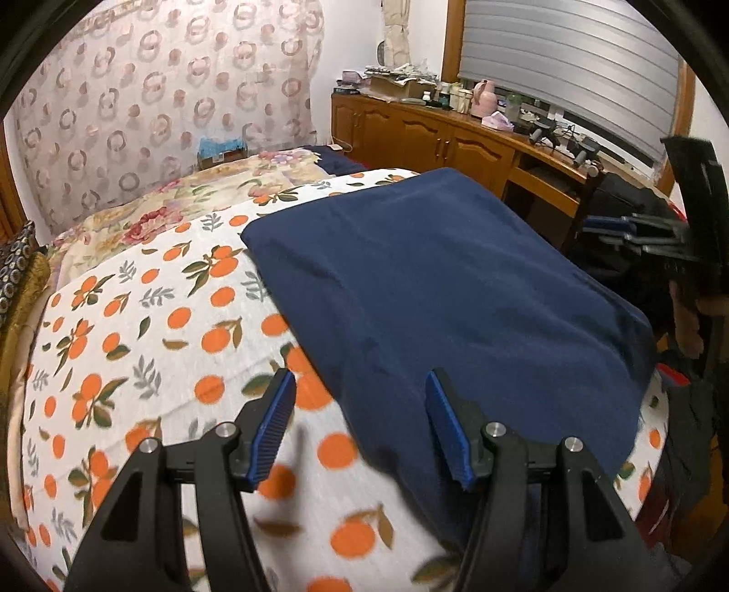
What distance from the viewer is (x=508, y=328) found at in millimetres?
150

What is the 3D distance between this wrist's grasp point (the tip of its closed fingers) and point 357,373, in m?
0.01

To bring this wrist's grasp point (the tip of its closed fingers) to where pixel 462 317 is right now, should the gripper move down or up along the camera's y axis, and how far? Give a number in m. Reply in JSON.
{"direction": "up", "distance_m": 0.026}

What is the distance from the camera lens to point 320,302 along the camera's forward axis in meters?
0.17

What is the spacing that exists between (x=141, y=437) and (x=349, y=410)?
0.14 m

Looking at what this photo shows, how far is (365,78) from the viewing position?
1439mm

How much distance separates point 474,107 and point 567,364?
160.5 centimetres

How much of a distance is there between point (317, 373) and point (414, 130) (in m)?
1.56

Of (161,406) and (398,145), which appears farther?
(398,145)

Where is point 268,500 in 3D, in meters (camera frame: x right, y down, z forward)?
(-0.048, 0.100, 0.110)

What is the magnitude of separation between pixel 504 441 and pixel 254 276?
20.5 cm

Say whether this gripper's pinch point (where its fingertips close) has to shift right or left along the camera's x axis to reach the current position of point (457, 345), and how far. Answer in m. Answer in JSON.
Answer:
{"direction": "right", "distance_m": 0.052}

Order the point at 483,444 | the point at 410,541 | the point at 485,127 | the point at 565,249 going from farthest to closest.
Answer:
the point at 485,127
the point at 565,249
the point at 410,541
the point at 483,444

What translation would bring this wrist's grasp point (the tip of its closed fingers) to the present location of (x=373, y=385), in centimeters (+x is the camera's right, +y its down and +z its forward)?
(0.6, 0.6, 0.5)

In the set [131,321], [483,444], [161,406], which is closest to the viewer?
[483,444]

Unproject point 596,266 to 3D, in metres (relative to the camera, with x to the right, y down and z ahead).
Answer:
(0.573, -0.089, 0.507)

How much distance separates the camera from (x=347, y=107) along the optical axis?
5.511 ft

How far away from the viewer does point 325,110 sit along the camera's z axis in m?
1.82

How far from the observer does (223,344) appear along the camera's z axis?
0.17m

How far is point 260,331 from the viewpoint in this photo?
180 millimetres

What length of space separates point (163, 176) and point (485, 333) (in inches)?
83.05

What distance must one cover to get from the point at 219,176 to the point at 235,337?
1162 mm

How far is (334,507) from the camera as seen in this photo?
4.36 inches

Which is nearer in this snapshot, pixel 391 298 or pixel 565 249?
pixel 391 298

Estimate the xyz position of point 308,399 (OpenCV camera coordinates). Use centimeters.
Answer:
(-3.1, 5.5, 15.0)

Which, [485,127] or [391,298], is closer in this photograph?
[391,298]

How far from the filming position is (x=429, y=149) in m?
1.31
